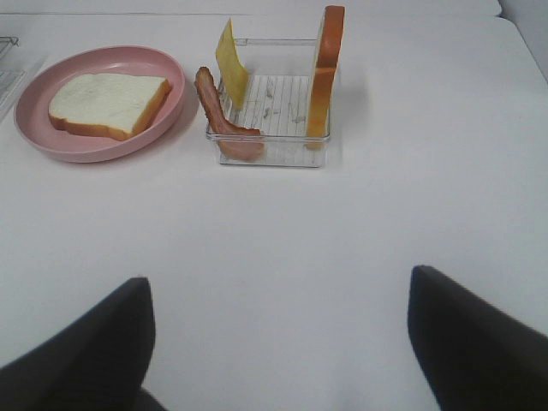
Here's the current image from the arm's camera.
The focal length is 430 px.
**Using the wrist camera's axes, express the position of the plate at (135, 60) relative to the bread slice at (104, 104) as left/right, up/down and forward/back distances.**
Right: 13 mm, up: 77 mm, forward: 79 mm.

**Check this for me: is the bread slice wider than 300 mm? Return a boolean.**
False

